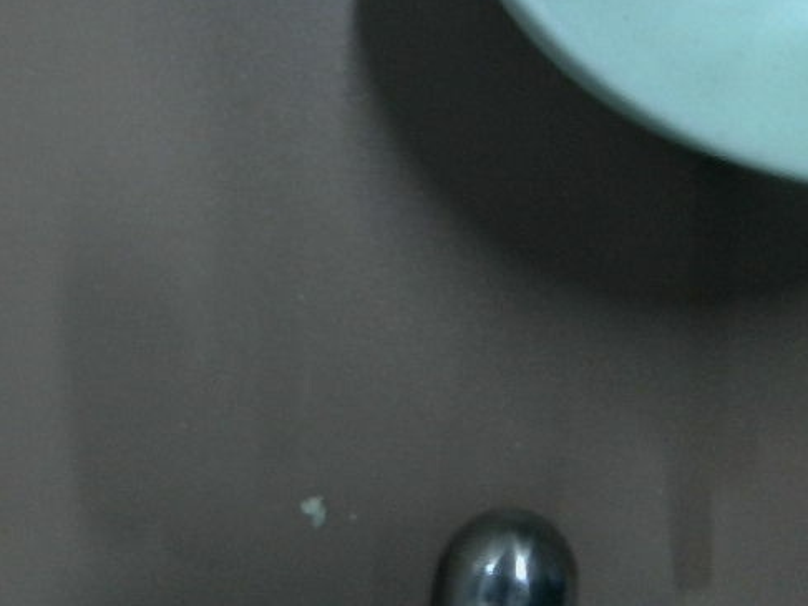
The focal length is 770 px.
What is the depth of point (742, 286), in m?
0.158
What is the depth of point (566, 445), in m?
0.157
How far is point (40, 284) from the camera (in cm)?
15.4
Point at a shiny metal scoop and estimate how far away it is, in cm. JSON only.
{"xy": [506, 560], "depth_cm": 14.3}
